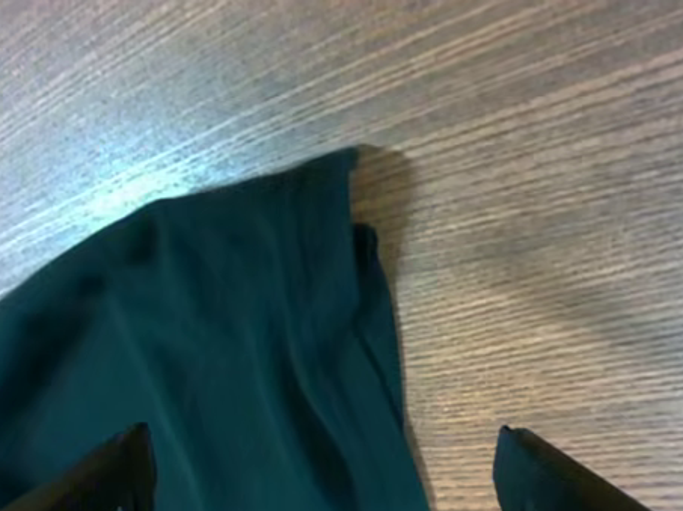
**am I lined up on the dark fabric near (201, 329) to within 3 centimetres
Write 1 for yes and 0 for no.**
0

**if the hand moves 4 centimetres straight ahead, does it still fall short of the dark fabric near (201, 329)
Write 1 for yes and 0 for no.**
1

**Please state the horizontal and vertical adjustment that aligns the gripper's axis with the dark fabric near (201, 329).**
left: 5.3 centimetres and down: 2.9 centimetres

